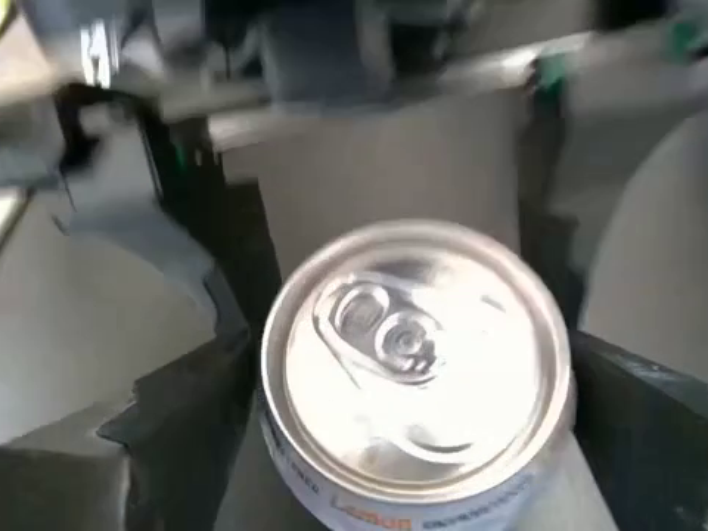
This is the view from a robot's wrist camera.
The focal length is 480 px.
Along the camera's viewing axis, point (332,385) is 8.9 centimetres out.
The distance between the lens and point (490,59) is 9.8 centimetres.
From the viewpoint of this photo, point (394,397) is 8.7 centimetres away.
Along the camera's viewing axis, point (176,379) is 7.8 centimetres out.
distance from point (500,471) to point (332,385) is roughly 3.2 centimetres
